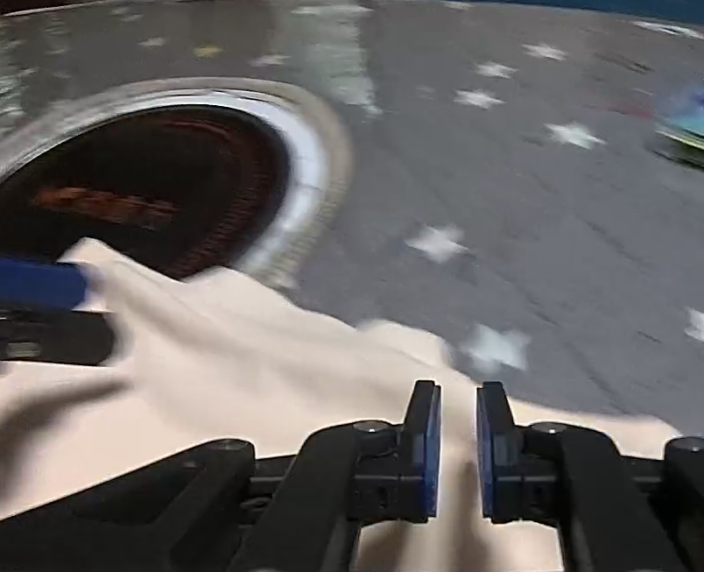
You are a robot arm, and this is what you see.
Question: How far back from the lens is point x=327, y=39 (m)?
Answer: 0.495

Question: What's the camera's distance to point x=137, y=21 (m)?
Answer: 0.619

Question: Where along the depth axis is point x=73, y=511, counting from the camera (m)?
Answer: 0.072

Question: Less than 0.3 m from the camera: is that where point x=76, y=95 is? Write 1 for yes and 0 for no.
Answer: 0

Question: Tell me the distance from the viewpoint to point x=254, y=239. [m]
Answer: 0.320

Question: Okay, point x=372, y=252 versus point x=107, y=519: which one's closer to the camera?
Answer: point x=107, y=519

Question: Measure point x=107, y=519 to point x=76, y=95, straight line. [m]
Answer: 0.499

